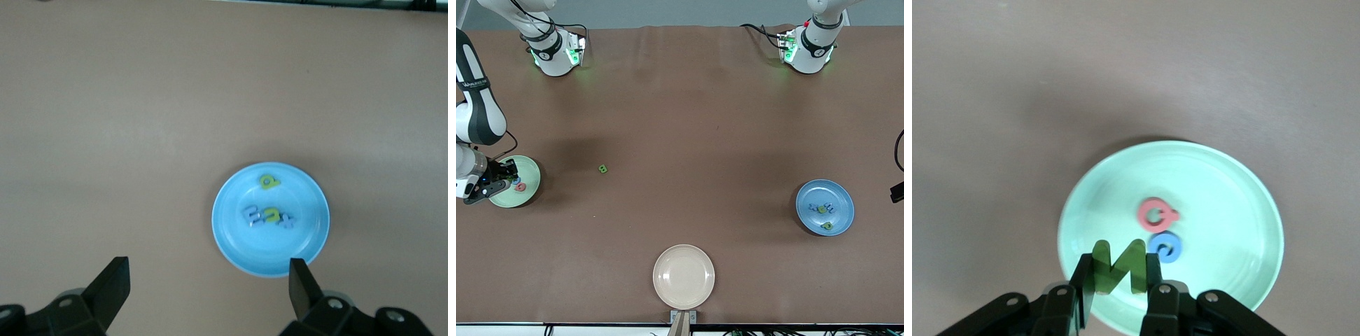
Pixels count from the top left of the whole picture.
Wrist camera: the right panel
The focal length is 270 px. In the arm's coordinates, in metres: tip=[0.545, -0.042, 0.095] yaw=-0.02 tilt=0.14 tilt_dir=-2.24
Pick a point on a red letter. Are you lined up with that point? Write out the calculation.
Red letter: at (1156, 213)
Spot straight below the gripper: (1119, 267)
Error right in the image ~ 0.022 m
Error up in the image ~ -0.004 m
Image right, in the arm's axes = (cos(yaw), sin(yaw)) = (cos(-0.02), sin(-0.02)) = (1.000, -0.020)
Image up, in the arm's axes = (-sin(yaw), cos(yaw)) = (0.020, 1.000)
Move = error right * image right + error up * image up = 0.022 * (1.000, -0.020) + (-0.004) * (0.020, 1.000) = (0.022, -0.004) m
Target = tip + move = (0.545, -0.042) + (0.022, -0.004) = (0.567, -0.046) m
Length of the move = sqrt(0.022**2 + (-0.004)**2) = 0.022 m
Lined up (within 0.02 m)? 0.022 >= 0.02, so no
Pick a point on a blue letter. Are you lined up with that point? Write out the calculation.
Blue letter: at (1164, 248)
Spot straight below the gripper: (1119, 267)
Error right in the image ~ 0.030 m
Error up in the image ~ -0.035 m (as if seen from straight overhead; perspective puts the point's pixel above the landing spot)
Image right, in the arm's axes = (cos(yaw), sin(yaw)) = (cos(-0.02), sin(-0.02)) = (1.000, -0.020)
Image up, in the arm's axes = (-sin(yaw), cos(yaw)) = (0.020, 1.000)
Move = error right * image right + error up * image up = 0.030 * (1.000, -0.020) + (-0.035) * (0.020, 1.000) = (0.029, -0.036) m
Target = tip + move = (0.545, -0.042) + (0.029, -0.036) = (0.574, -0.078) m
Length of the move = sqrt(0.029**2 + (-0.036)**2) = 0.046 m
Lined up (within 0.02 m)? 0.046 >= 0.02, so no
